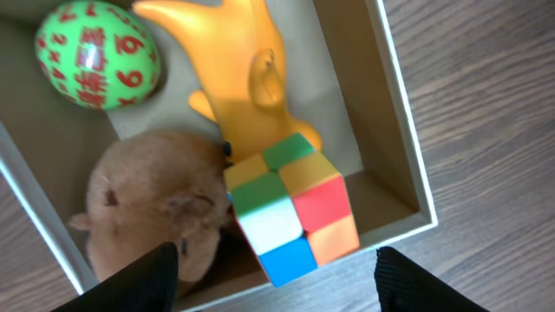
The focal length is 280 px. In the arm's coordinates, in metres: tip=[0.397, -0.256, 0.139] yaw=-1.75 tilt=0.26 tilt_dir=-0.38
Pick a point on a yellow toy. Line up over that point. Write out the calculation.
Yellow toy: at (226, 34)
Spot straight below the gripper: (272, 219)
Error right in the image ~ -0.025 m
Error up in the image ~ 0.087 m
Image right, in the arm's axes = (cos(yaw), sin(yaw)) = (cos(-1.75), sin(-1.75)) = (-0.178, -0.984)
Image up, in the arm's axes = (-sin(yaw), cos(yaw)) = (0.984, -0.178)
Move = error right * image right + error up * image up = -0.025 * (-0.178, -0.984) + 0.087 * (0.984, -0.178) = (0.090, 0.009) m
Goal = tip + move = (0.397, -0.256) + (0.090, 0.009) = (0.487, -0.247) m
Length of the move = sqrt(0.090**2 + 0.009**2) = 0.090 m
Already lined up (within 0.02 m)? 0.090 >= 0.02, so no
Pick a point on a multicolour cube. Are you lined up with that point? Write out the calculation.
Multicolour cube: at (284, 183)
Spot straight below the gripper: (272, 219)
Error right in the image ~ 0.006 m
Error up in the image ~ 0.014 m
Image right, in the arm's axes = (cos(yaw), sin(yaw)) = (cos(-1.75), sin(-1.75)) = (-0.178, -0.984)
Image up, in the arm's axes = (-sin(yaw), cos(yaw)) = (0.984, -0.178)
Move = error right * image right + error up * image up = 0.006 * (-0.178, -0.984) + 0.014 * (0.984, -0.178) = (0.013, -0.008) m
Goal = tip + move = (0.397, -0.256) + (0.013, -0.008) = (0.410, -0.264) m
Length of the move = sqrt(0.013**2 + (-0.008)**2) = 0.015 m
Lined up (within 0.02 m)? 0.015 < 0.02, so yes
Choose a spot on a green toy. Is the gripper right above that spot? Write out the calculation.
Green toy: at (97, 51)
Spot straight below the gripper: (272, 219)
Error right in the image ~ -0.095 m
Error up in the image ~ 0.077 m
Image right, in the arm's axes = (cos(yaw), sin(yaw)) = (cos(-1.75), sin(-1.75)) = (-0.178, -0.984)
Image up, in the arm's axes = (-sin(yaw), cos(yaw)) = (0.984, -0.178)
Move = error right * image right + error up * image up = -0.095 * (-0.178, -0.984) + 0.077 * (0.984, -0.178) = (0.093, 0.080) m
Goal = tip + move = (0.397, -0.256) + (0.093, 0.080) = (0.490, -0.176) m
Length of the move = sqrt(0.093**2 + 0.080**2) = 0.123 m
Lined up (within 0.02 m)? 0.123 >= 0.02, so no
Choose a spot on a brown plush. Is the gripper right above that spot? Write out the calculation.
Brown plush: at (157, 198)
Spot straight below the gripper: (272, 219)
Error right in the image ~ -0.057 m
Error up in the image ~ 0.003 m
Image right, in the arm's axes = (cos(yaw), sin(yaw)) = (cos(-1.75), sin(-1.75)) = (-0.178, -0.984)
Image up, in the arm's axes = (-sin(yaw), cos(yaw)) = (0.984, -0.178)
Move = error right * image right + error up * image up = -0.057 * (-0.178, -0.984) + 0.003 * (0.984, -0.178) = (0.013, 0.056) m
Goal = tip + move = (0.397, -0.256) + (0.013, 0.056) = (0.410, -0.200) m
Length of the move = sqrt(0.013**2 + 0.056**2) = 0.057 m
Lined up (within 0.02 m)? 0.057 >= 0.02, so no
